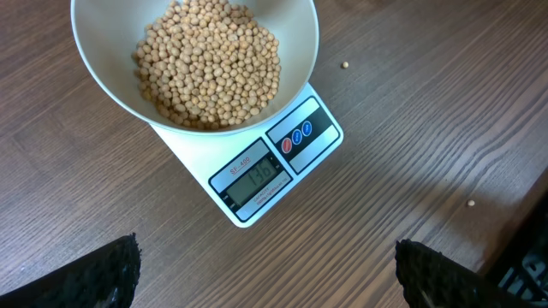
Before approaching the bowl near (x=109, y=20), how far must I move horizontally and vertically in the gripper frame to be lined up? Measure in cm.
Left 12.3 cm / up 7.2 cm
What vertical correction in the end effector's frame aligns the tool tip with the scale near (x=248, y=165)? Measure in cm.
Down 5.7 cm
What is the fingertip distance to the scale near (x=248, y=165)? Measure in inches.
7.1 in
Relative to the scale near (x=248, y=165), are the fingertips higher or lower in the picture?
Lower
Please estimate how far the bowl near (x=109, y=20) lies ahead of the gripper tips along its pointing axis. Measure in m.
0.157 m
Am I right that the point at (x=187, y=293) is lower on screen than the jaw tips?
Yes
